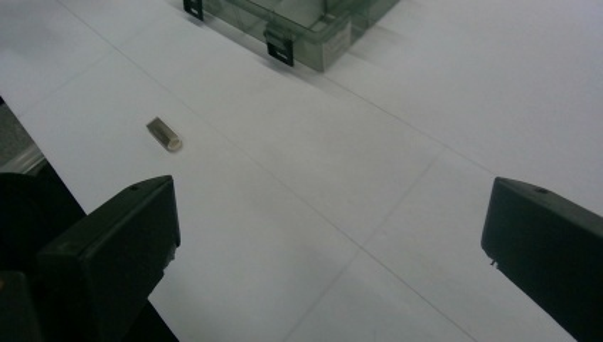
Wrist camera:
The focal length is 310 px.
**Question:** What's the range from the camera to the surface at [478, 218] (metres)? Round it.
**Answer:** 0.19 m

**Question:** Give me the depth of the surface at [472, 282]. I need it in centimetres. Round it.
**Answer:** 17 cm

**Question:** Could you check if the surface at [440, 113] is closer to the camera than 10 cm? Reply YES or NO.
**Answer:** NO

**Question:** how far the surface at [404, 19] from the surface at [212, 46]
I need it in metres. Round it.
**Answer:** 0.18 m

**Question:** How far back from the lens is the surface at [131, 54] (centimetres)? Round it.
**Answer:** 30 cm

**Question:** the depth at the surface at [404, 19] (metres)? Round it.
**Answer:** 0.28 m

